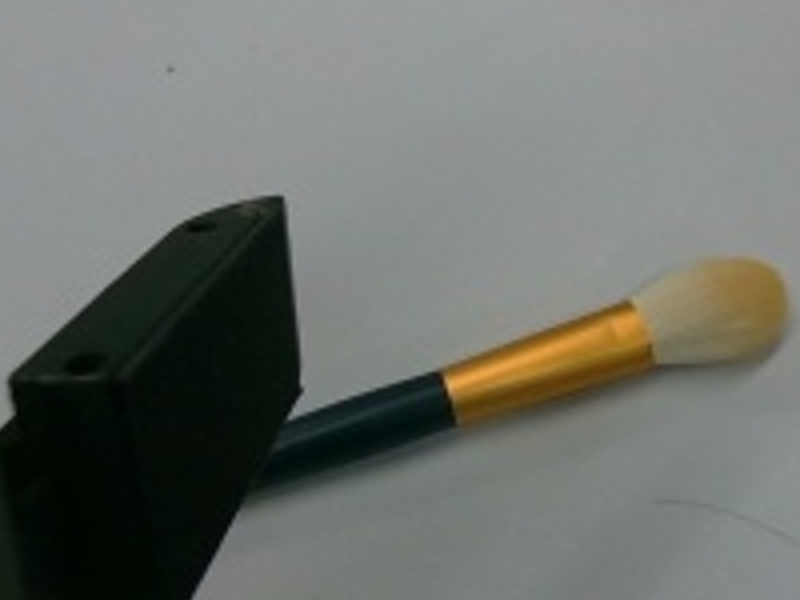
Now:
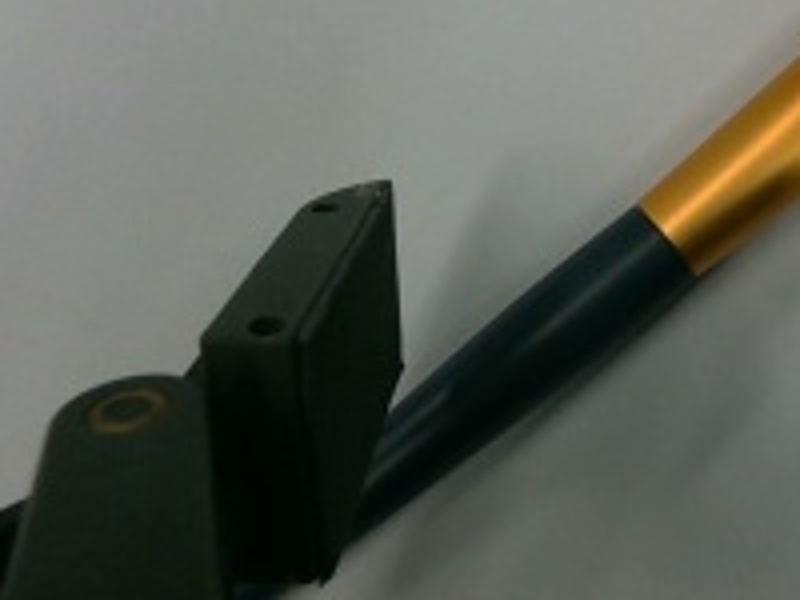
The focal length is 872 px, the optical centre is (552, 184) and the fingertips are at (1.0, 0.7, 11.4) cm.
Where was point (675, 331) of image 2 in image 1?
[432, 460]
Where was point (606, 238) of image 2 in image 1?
[409, 382]
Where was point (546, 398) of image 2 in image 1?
[323, 470]
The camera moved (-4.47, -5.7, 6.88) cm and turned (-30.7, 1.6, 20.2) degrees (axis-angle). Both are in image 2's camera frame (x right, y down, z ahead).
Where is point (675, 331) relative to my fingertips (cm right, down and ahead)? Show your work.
In image 1: (432, 460)
Lens distortion: small
With the camera's turn undone = (432, 460) rotated by (30.7, -1.6, -20.2) degrees = (429, 19)
Parallax in y = 19 − 331 = -312 px
Pixels from centre = 19 − 184 = -165 px
Depth = (focal length × move down − pixels from centre × move ahead) / parallax = (872 × (-5.7) − (-165) × 6.88) / (-312) = (-4970.4 − (-1135.2)) / (-312) = -3835.2 / (-312) = 12.3 cm
Right of the camera = (x − centre x) × depth / focal length = (675 − 552) × 12.3 / 872 = 1.7 cm
Down from the camera = (y − centre y) × depth / focal length = (331 − 184) × 12.3 / 872 = 2.1 cm
From the fingertips = (right, down, depth) − fingertips = (1.7, 2.1, 12.3) − (1.0, 0.7, 11.4) = (0.7, 1.4, 0.9) cm
Between the fingers? maybe
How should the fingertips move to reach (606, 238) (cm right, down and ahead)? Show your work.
In image 1: (409, 382)
Lens distortion: small
With the camera's turn undone = (409, 382) rotated by (30.7, -1.6, -20.2) degrees = (377, -44)
Parallax in y = -44 − 238 = -282 px
Pixels from centre = -44 − 184 = -228 px
Depth = (focal length × move down − pixels from centre × move ahead) / parallax = (872 × (-5.7) − (-228) × 6.88) / (-282) = (-4970.4 − (-1568.64)) / (-282) = -3401.76 / (-282) = 12.1 cm
Right of the camera = (x − centre x) × depth / focal length = (606 − 552) × 12.1 / 872 = 0.7 cm
Down from the camera = (y − centre y) × depth / focal length = (238 − 184) × 12.1 / 872 = 0.7 cm
From the fingertips = (right, down, depth) − fingertips = (0.7, 0.7, 12.1) − (1.0, 0.7, 11.4) = (-0.3, 0.0, 0.7) cm
Between the fingers? maybe
